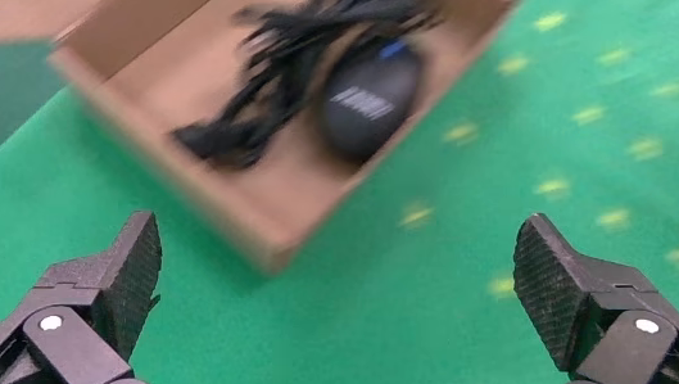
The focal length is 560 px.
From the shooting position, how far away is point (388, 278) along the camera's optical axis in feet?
1.093

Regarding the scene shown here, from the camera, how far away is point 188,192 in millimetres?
323

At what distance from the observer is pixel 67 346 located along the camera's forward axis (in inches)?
3.76

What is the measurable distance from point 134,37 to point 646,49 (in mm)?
365

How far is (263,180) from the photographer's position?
346 mm

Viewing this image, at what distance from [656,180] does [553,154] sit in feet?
0.229

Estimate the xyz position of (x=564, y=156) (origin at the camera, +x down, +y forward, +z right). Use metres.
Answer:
(-0.024, 0.380, 0.148)

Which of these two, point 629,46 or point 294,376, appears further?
point 629,46

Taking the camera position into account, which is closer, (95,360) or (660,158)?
(95,360)

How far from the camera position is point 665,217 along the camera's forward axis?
0.371m

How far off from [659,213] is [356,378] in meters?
0.224

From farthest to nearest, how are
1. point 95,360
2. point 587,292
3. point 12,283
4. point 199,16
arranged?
point 199,16 → point 12,283 → point 587,292 → point 95,360

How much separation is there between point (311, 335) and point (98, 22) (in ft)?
0.735

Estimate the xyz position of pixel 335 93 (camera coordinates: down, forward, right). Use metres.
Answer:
(-0.060, 0.345, -0.003)

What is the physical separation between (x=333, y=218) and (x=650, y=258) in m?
0.199

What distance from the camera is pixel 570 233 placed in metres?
0.359

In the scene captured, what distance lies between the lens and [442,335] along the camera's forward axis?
32.4 centimetres

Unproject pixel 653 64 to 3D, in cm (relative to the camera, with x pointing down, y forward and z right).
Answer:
(-9.2, 42.0, 22.7)

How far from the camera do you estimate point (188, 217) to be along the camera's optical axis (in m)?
0.332

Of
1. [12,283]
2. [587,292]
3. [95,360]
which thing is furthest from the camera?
[12,283]

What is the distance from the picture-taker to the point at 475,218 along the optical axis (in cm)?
35.5

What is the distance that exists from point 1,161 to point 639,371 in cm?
35.3

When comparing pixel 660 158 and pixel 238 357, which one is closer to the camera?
pixel 238 357
